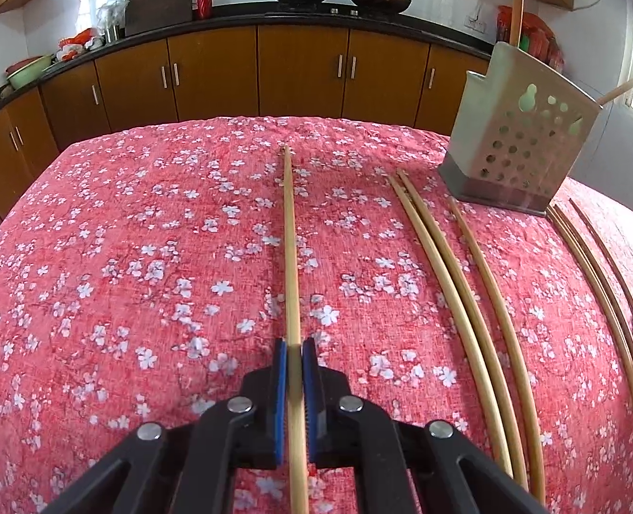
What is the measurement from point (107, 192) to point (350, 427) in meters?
0.25

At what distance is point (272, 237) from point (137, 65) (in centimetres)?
132.5

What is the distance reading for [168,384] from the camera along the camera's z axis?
10.9 cm

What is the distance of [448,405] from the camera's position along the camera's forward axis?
0.11 meters

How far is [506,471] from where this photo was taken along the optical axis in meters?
0.09

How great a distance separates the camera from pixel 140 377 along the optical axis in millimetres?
108

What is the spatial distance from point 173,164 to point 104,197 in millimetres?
69

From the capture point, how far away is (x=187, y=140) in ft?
0.86

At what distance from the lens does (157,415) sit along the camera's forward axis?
9.8 centimetres

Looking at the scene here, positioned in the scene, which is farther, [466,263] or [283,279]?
[466,263]

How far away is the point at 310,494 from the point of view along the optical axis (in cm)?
8.5

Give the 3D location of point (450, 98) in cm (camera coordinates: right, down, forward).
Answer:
(67.5, -79.4, 119.0)

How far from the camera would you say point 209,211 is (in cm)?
18.9

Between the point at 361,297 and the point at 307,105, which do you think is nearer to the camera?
the point at 361,297

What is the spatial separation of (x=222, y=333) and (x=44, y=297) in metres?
0.13

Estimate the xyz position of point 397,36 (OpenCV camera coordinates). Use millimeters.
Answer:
(370, -960, 964)

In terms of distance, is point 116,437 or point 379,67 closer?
point 116,437
